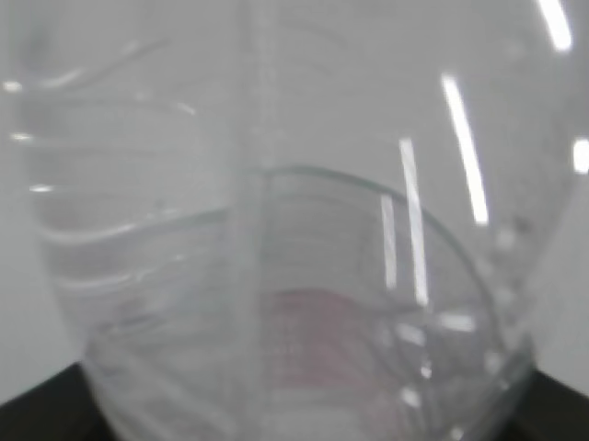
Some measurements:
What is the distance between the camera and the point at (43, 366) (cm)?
39.1
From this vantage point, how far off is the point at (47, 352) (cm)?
39.4
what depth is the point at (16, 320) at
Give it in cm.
40.0
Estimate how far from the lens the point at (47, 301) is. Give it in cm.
40.2
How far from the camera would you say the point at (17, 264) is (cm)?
41.1
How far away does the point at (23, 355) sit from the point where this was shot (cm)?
39.2
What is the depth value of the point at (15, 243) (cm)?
41.5
